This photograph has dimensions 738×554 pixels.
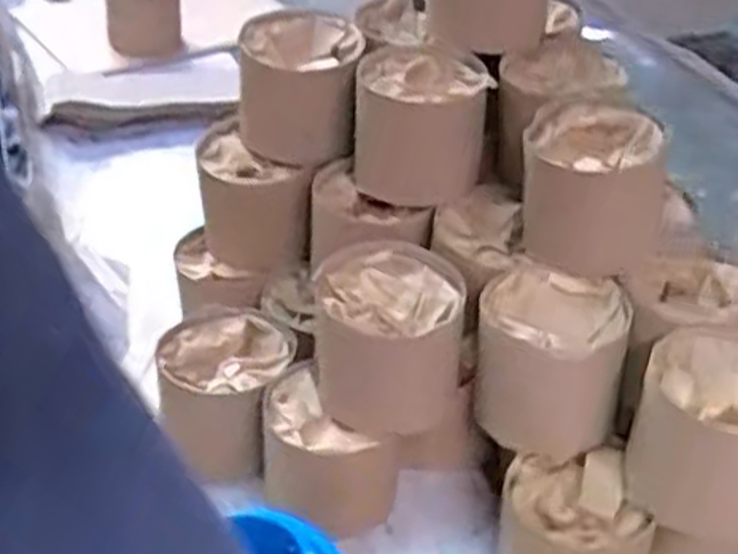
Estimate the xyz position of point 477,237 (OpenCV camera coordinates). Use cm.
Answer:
(7.5, -2.7, 69.9)

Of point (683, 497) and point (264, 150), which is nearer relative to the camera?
point (683, 497)

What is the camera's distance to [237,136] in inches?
30.79

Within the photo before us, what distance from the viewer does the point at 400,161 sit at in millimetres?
708

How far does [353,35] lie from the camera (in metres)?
0.746

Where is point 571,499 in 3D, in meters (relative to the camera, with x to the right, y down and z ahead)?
(0.121, 0.132, 0.601)

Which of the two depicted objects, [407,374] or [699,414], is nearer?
[699,414]

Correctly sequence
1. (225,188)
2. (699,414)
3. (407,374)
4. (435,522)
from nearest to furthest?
1. (699,414)
2. (407,374)
3. (435,522)
4. (225,188)

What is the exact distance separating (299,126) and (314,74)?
0.042 meters

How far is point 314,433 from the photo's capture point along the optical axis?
0.639 metres

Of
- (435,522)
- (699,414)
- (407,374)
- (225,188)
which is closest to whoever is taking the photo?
(699,414)

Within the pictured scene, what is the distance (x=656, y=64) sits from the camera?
1258mm

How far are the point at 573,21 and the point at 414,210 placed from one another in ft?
0.697

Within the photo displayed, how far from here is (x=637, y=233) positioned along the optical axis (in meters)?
0.648

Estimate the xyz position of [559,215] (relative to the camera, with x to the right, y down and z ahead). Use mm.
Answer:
(123, -40, 656)

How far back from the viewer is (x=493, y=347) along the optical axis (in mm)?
619

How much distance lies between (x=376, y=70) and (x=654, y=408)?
30.4cm

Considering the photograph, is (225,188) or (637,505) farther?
(225,188)

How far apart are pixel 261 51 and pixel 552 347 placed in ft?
1.036

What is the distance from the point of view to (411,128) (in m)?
0.693

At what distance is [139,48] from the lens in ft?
4.221

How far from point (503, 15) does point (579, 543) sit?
1.292ft
